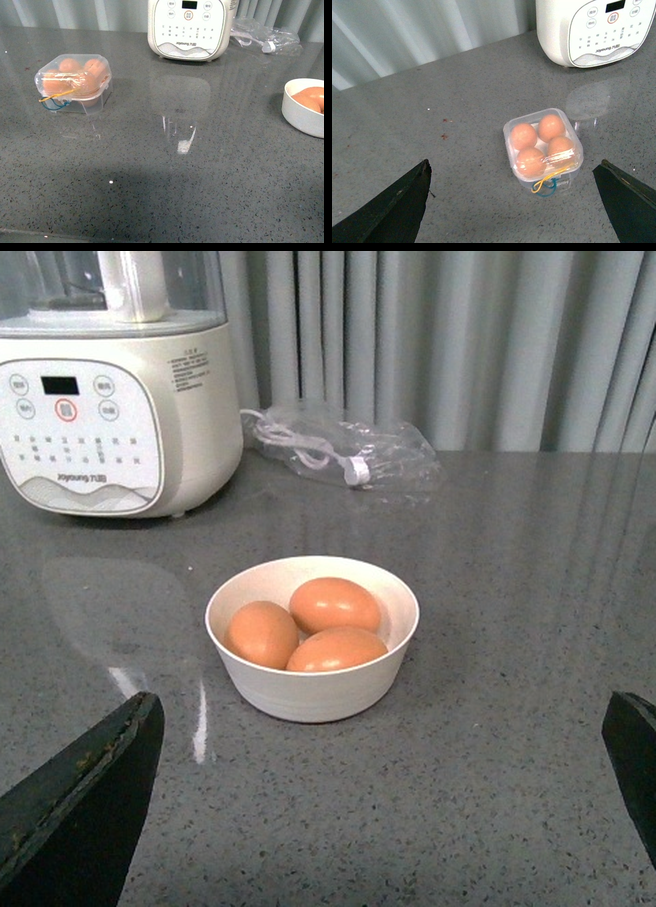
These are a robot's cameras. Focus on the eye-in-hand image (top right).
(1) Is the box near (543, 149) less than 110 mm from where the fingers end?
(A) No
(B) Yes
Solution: A
